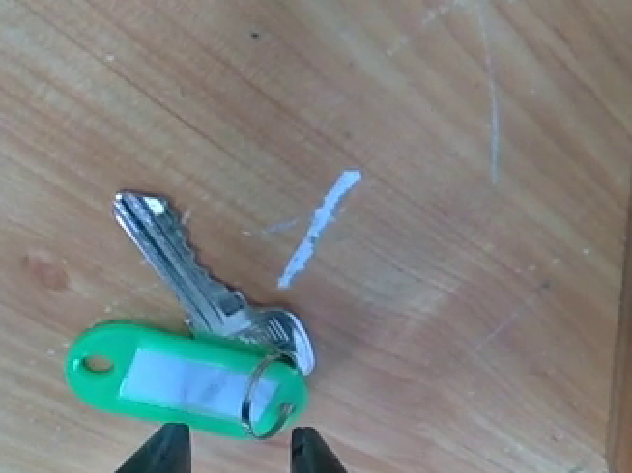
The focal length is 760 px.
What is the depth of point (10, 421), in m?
0.15
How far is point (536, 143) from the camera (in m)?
0.13
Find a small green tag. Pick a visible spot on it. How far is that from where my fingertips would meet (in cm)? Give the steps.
Where the fingertips would meet: at (237, 445), depth ≈ 14.9 cm
Small green tag: at (128, 369), depth ≈ 14.3 cm
Forward = object depth − fingertip depth = 14.3 − 14.9 = -0.6 cm
Right of the fingertips ≈ -2.1 cm
Down from the fingertips ≈ -1.5 cm
Total distance = √(forward² + right² + down²) = √((-0.6)² + (-2.1)² + (-1.5)²) = 2.6 cm
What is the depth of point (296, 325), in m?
0.14
